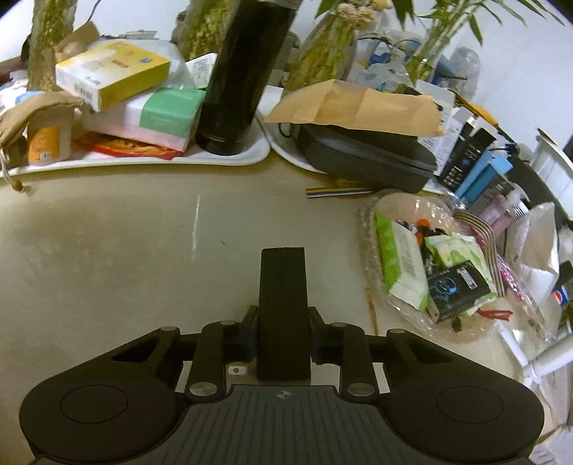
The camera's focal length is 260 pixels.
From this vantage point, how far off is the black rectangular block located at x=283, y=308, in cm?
~12.6 centimeters
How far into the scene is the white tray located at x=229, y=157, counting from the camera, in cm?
~30.1 centimeters
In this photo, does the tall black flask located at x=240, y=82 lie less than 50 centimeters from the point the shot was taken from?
yes
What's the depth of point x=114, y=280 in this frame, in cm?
~17.4 centimeters
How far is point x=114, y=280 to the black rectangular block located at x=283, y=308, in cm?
~13.6 centimeters
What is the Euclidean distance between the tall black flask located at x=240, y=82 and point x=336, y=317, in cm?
~25.1 centimeters
